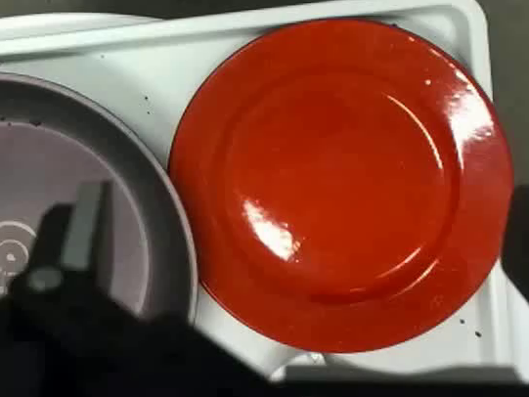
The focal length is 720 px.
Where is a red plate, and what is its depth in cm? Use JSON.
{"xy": [341, 167], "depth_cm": 54.8}
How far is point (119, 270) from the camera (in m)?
0.566
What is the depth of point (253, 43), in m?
0.539
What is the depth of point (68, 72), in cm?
57.5
